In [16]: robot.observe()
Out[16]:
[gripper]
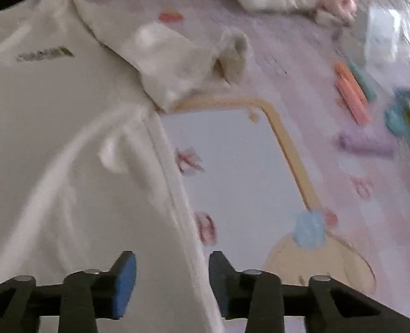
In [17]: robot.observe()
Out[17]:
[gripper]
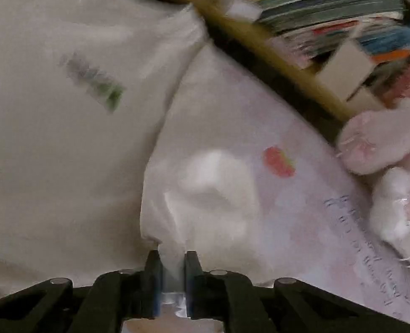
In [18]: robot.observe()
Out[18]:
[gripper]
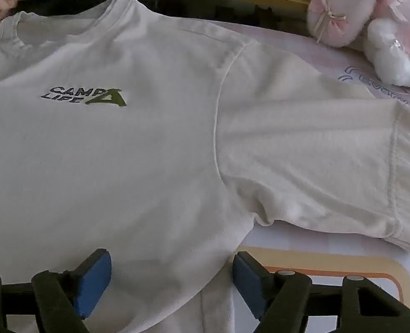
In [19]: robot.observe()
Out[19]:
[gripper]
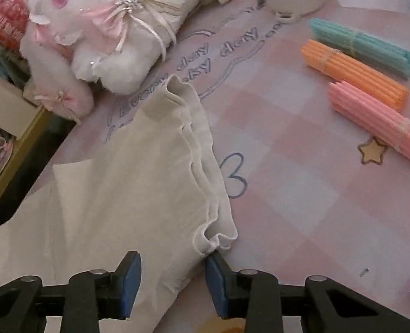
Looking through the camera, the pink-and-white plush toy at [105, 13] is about 25.7 centimeters away.
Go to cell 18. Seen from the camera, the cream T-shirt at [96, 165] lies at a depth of 20.2 centimeters.
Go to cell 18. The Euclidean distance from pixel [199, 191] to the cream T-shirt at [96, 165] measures 7.1 centimeters.
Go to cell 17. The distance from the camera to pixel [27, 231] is 15.4 centimeters.
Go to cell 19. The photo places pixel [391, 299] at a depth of 10.6 centimeters.
